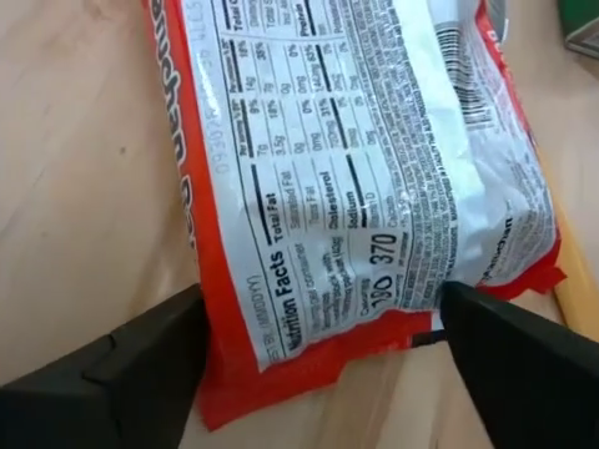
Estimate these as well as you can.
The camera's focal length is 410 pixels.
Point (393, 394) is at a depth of 11.9 cm.
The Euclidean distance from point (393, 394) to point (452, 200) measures 6.7 cm.
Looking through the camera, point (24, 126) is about 9.2 cm away.
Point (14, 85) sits 9.2 cm from the camera.
